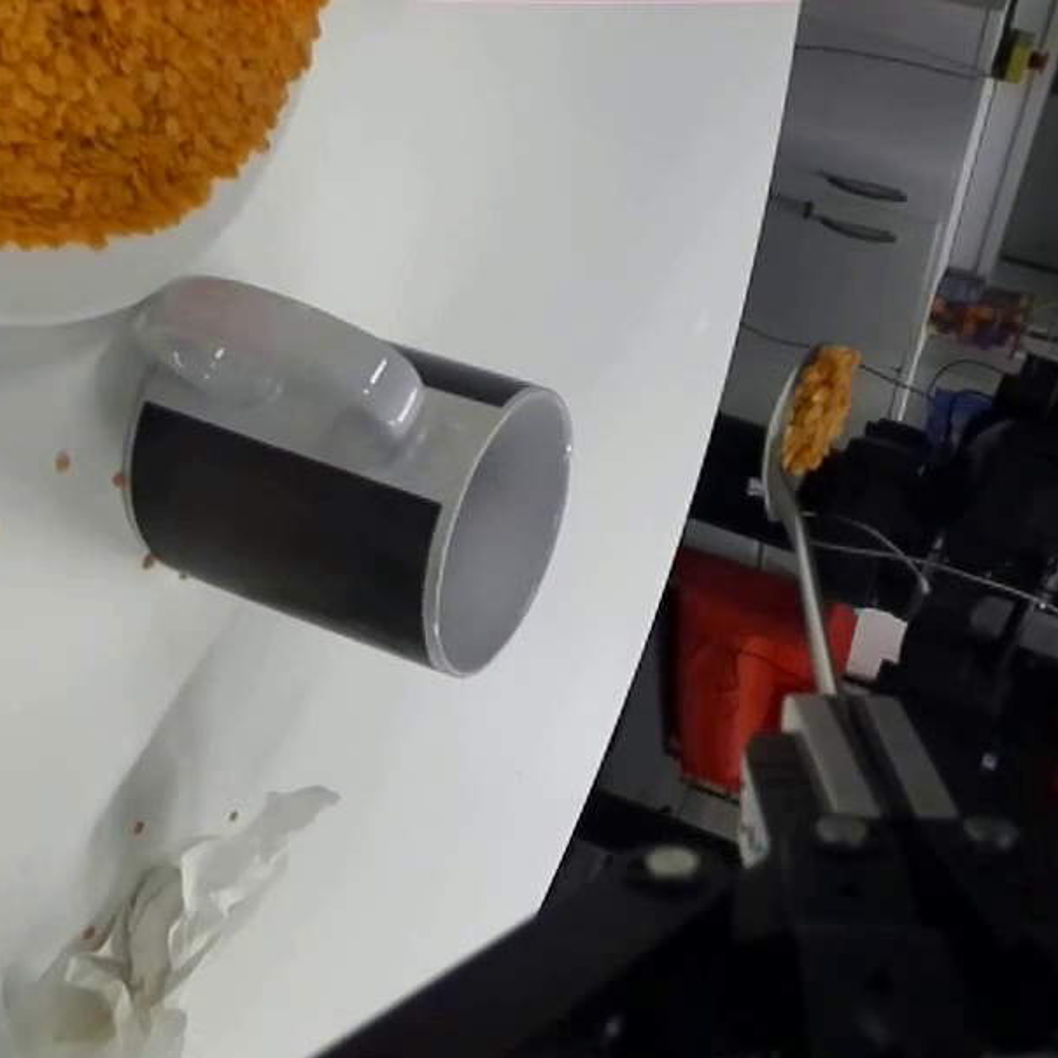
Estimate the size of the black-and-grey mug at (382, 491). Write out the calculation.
True span ≈ 13.0 cm
Edges: (137, 404), (553, 553)
Span in the image = √((553 − 137)² + (553 − 404)²) = 442 px
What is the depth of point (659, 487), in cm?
89.9
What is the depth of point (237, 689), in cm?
42.5
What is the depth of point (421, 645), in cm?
32.5
